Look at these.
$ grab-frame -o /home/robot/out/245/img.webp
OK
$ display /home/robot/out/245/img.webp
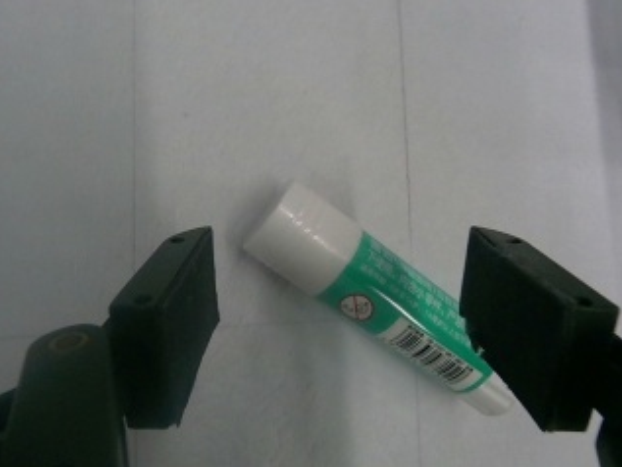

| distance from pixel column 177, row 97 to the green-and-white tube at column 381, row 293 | 8.7 centimetres |
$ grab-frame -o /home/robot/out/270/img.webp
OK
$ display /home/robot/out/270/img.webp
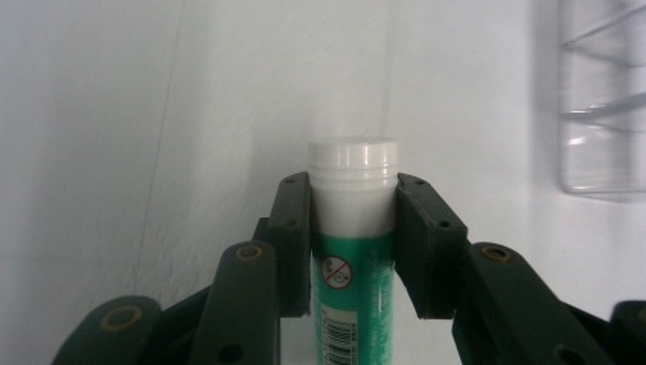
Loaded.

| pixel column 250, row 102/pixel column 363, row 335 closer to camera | pixel column 363, row 335 |
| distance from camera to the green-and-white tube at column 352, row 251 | 8.6 centimetres |
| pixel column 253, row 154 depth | 13.6 centimetres |
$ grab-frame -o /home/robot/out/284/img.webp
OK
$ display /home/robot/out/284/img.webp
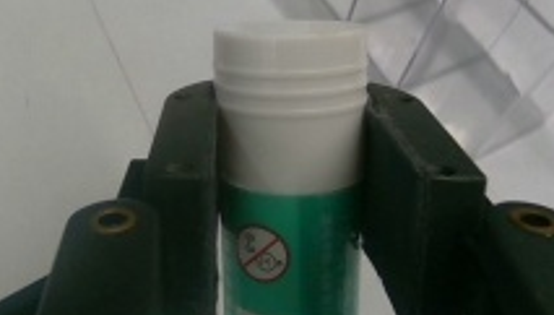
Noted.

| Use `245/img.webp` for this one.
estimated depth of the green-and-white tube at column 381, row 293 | 12.1 centimetres |
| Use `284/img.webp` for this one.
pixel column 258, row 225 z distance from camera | 9.2 centimetres |
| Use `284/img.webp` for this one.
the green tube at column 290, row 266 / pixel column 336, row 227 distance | 1.0 centimetres |
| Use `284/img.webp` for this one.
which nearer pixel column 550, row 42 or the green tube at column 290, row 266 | the green tube at column 290, row 266 |
